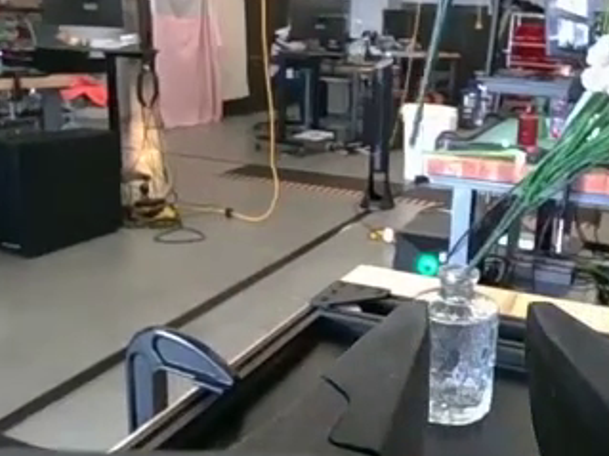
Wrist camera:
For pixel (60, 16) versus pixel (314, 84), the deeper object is pixel (314, 84).
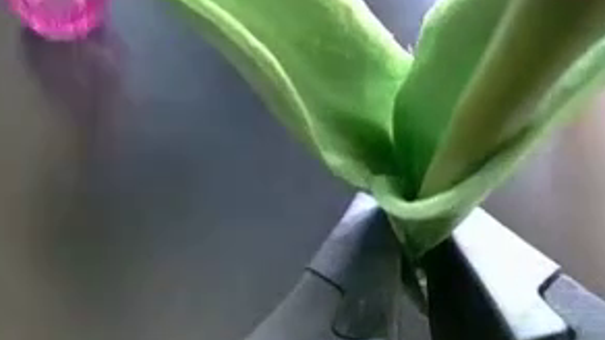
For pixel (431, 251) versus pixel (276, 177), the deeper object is pixel (276, 177).
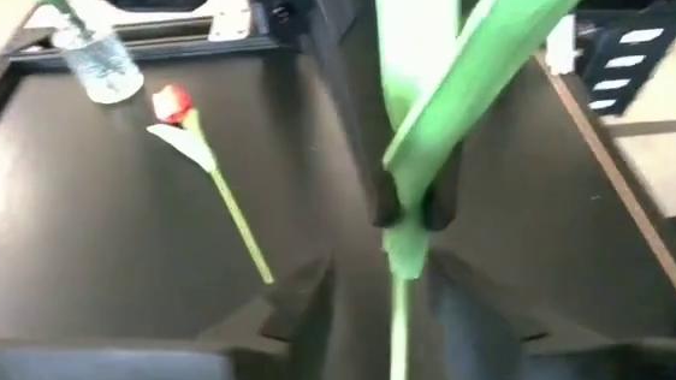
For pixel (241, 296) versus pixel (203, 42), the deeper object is pixel (203, 42).
